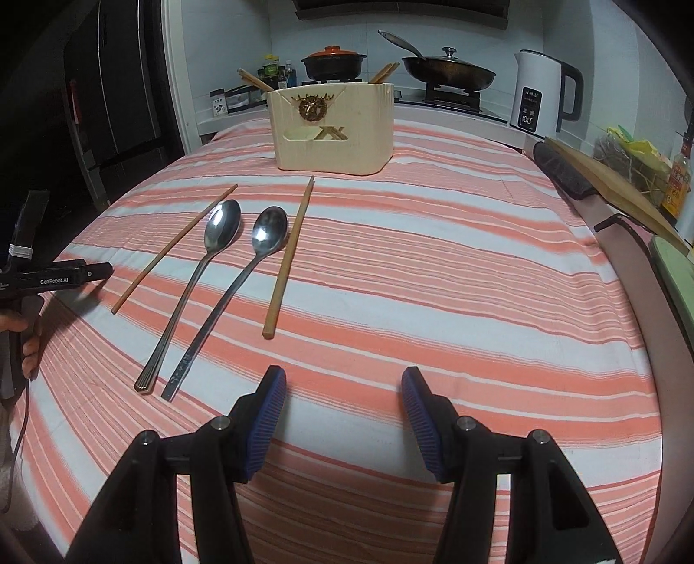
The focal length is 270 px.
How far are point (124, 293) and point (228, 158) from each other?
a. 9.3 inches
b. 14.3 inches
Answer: b
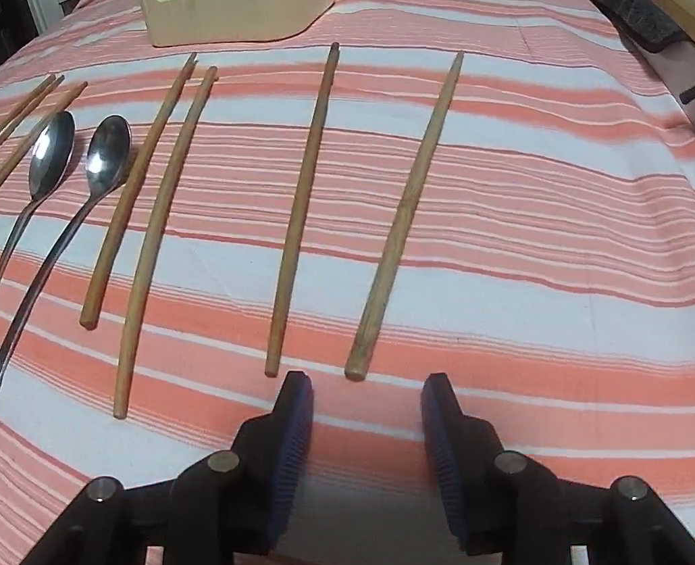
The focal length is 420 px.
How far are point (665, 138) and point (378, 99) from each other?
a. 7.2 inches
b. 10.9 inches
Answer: a
